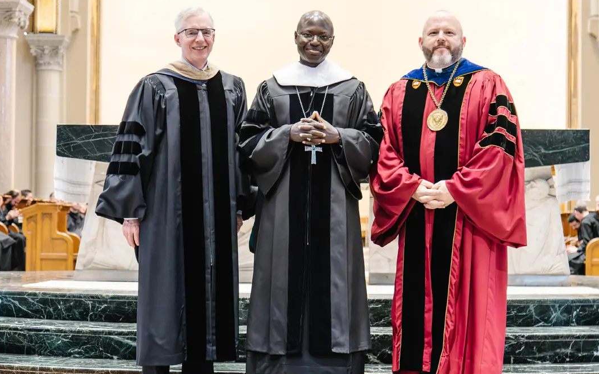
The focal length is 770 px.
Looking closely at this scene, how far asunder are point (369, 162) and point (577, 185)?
2724 mm

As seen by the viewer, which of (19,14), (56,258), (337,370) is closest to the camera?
(337,370)

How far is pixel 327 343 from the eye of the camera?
3246 millimetres

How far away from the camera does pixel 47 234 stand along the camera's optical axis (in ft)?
29.5

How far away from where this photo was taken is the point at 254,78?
12.7 m

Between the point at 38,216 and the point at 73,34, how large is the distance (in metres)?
5.82

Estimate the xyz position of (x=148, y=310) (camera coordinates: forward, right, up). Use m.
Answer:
(3.34, -0.65, -0.53)

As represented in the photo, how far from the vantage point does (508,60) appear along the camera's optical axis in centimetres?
1246

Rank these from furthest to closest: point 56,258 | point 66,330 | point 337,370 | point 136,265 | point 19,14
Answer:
point 19,14 → point 56,258 → point 136,265 → point 66,330 → point 337,370

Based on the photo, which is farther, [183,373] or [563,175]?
[563,175]

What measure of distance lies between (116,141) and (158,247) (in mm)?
499

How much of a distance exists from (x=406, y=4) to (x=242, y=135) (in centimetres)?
962

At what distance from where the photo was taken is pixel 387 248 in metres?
5.41

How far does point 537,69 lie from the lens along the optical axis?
1287cm

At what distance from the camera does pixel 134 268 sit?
546 cm

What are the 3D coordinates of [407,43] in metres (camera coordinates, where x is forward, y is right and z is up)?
(12.39, 1.73, 2.30)

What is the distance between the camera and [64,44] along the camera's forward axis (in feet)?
45.3

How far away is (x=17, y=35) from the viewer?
40.0ft

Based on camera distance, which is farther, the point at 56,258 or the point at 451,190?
the point at 56,258

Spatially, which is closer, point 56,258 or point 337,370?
point 337,370

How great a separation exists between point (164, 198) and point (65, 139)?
224 cm

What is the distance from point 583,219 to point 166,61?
6.95 meters

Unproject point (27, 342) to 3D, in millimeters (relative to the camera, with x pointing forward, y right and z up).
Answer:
(4190, -1471, -841)
